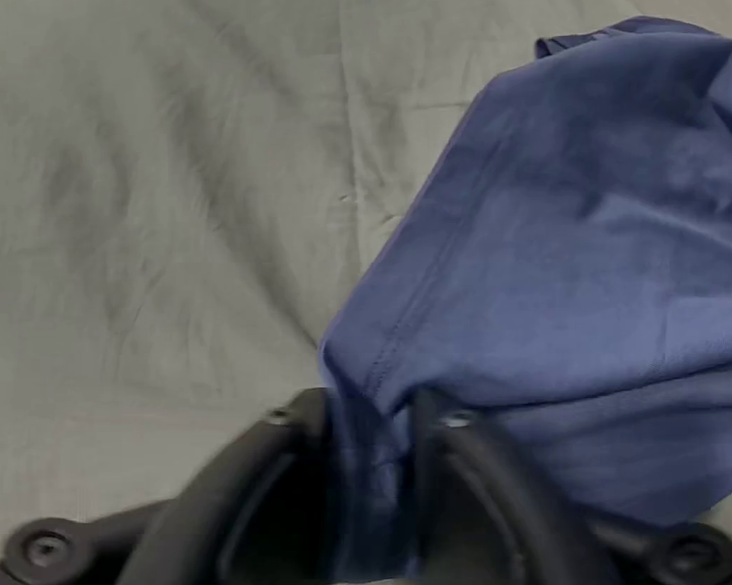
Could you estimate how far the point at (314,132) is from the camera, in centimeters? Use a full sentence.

The camera is separated from the point at (314,132) by 15.0 cm.

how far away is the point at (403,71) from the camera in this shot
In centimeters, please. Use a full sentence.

Looking through the camera, the point at (403,71) is about 16.3 cm away.

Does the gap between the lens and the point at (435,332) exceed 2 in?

Yes

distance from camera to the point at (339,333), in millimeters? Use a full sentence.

Seen from the camera, the point at (339,333) lies at a depth of 115 mm.

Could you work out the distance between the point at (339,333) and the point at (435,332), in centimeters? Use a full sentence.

A string stretched from the point at (339,333) to the point at (435,332) would measure 2.7 cm.

